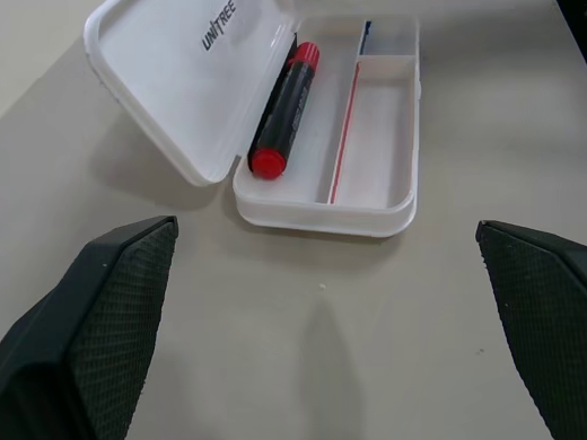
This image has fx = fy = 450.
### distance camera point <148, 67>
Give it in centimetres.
Around 20.1 cm.

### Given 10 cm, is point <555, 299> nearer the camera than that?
Yes.

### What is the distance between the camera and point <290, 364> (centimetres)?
Around 18.5 cm.

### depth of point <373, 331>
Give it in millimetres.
Around 189 mm.

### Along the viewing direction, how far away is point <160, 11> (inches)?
Around 8.4 in.

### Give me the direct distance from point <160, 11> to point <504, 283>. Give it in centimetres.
Around 19.8 cm.

